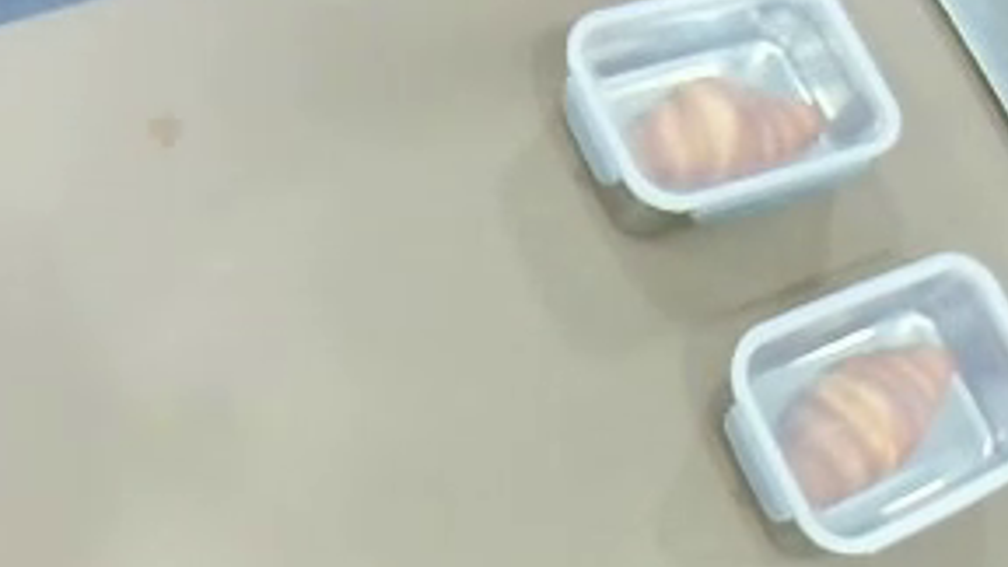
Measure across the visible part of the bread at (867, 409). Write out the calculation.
Real span ≈ 6.5 cm
Endpoints: (842, 366), (901, 465)
Apparent span = √((901 − 842)² + (465 − 366)²) = 115 px
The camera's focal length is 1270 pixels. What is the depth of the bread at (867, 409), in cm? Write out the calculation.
Distance = focal length × real span ÷ apparent span = 1270 × 6.5 ÷ 115 = 71.8 cm
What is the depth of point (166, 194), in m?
0.678
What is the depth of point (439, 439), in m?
0.671
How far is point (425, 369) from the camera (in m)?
0.682
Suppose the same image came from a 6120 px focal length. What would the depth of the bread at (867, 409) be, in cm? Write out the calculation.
Distance = focal length × real span ÷ apparent span = 6120 × 6.5 ÷ 115 = 345.9 cm
